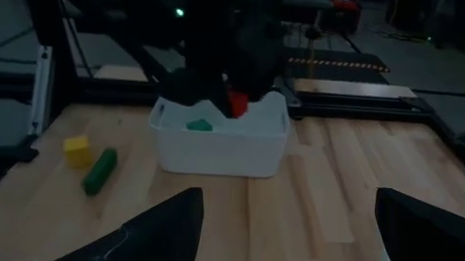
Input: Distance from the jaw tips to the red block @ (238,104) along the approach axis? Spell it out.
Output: Thirty-five centimetres.
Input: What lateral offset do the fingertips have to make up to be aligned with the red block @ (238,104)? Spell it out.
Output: Left: five centimetres.
